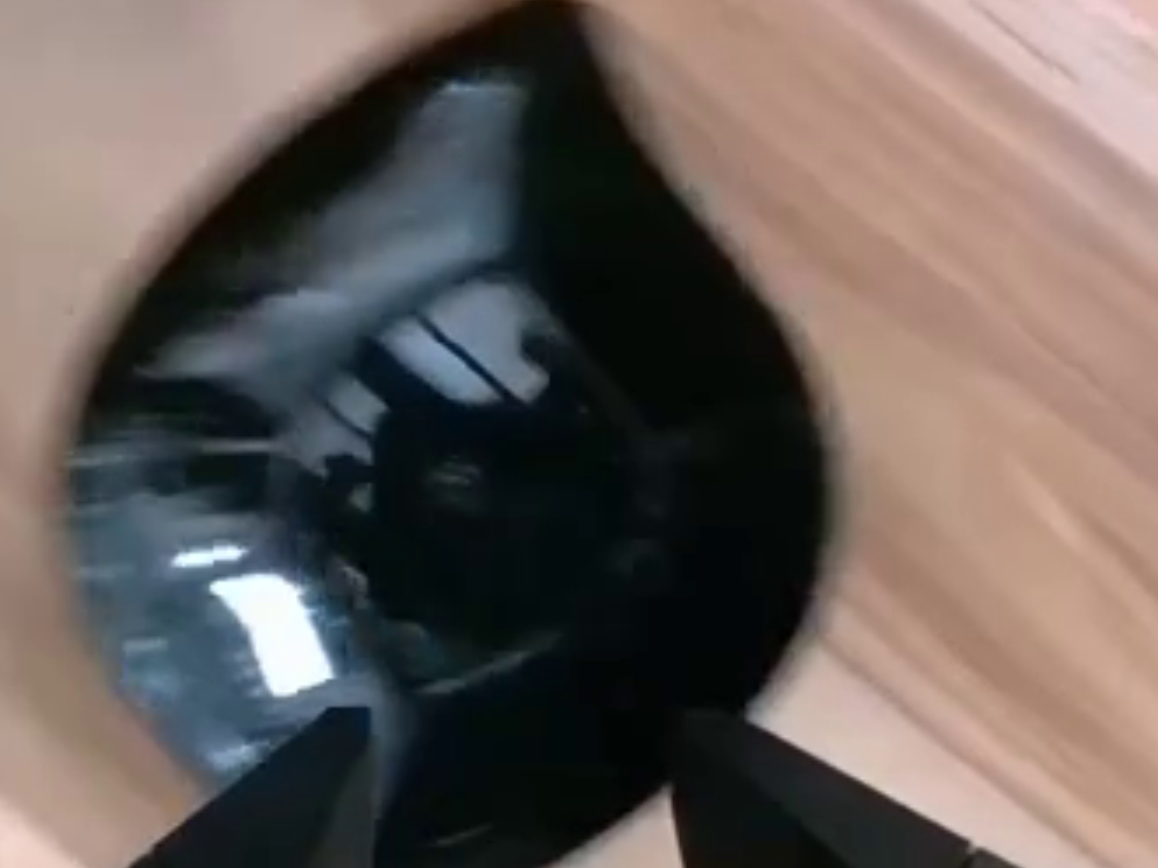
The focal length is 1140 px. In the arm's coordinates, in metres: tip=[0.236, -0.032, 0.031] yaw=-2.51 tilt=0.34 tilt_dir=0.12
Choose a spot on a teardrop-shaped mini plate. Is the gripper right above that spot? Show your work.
Teardrop-shaped mini plate: at (463, 607)
Spot straight below the gripper: (579, 673)
Gap right in the image ≈ -0.013 m
Gap up in the image ≈ 0.007 m
Image right, in the arm's axes = (cos(yaw), sin(yaw)) = (cos(-2.51), sin(-2.51)) = (-0.807, -0.590)
Image up, in the arm's axes = (-sin(yaw), cos(yaw)) = (0.590, -0.807)
Move = gap right × image right + gap up × image up = -0.013 × (-0.807, -0.590) + 0.007 × (0.590, -0.807) = (0.015, 0.002) m
Target = tip + move = (0.236, -0.032) + (0.015, 0.002) = (0.251, -0.030) m
Distance to move = √(0.015² + 0.002²) = 0.015 m
Lined up (within 0.02 m)? 0.015 < 0.02, so yes
